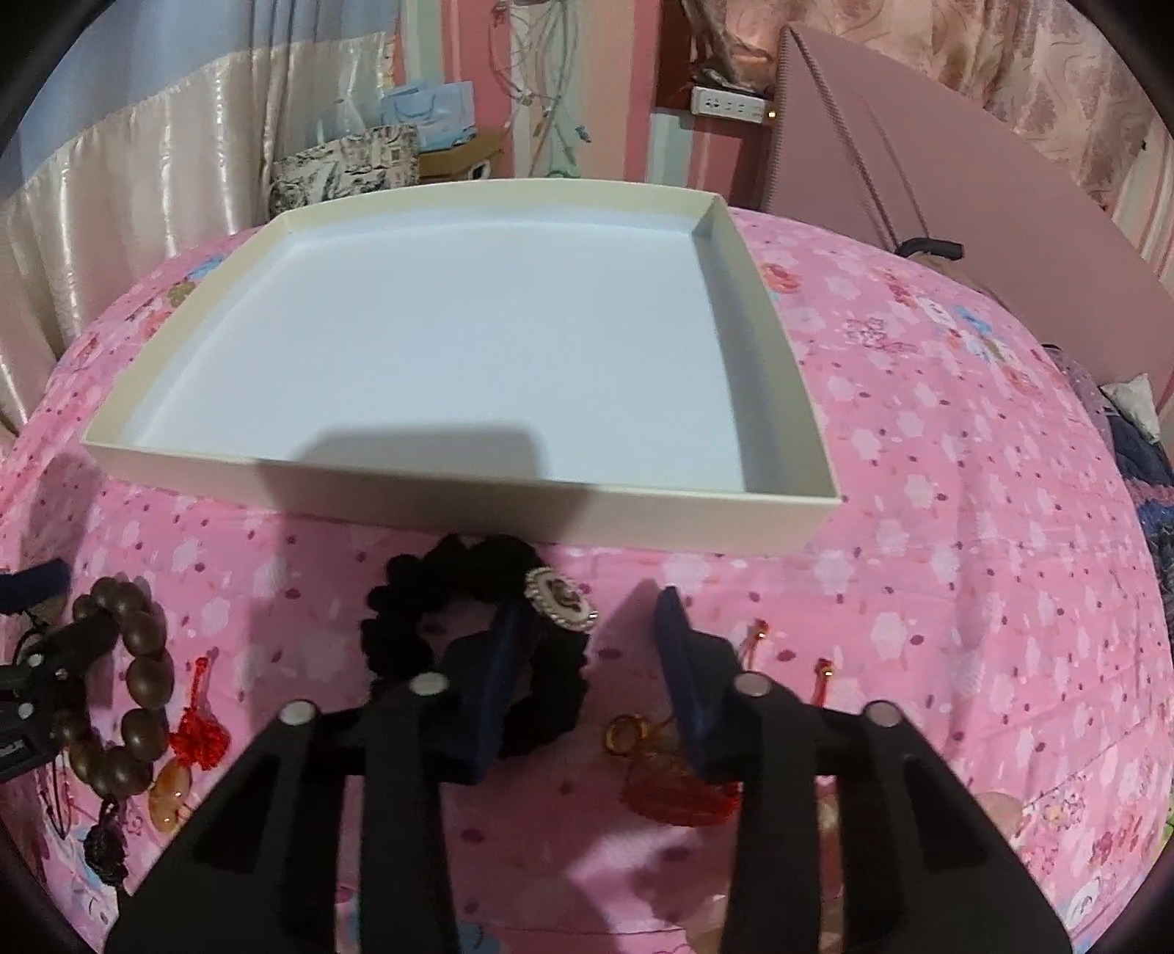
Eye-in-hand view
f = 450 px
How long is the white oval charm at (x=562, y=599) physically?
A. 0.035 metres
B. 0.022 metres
B. 0.022 metres
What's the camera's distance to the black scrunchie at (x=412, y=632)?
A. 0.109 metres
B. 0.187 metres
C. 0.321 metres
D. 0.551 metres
A. 0.109 metres
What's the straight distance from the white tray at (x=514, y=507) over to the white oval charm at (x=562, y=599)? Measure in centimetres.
2.8 centimetres
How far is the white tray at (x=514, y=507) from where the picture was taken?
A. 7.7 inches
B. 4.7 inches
B. 4.7 inches
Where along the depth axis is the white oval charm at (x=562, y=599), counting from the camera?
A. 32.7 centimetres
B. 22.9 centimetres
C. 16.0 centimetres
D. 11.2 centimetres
D. 11.2 centimetres
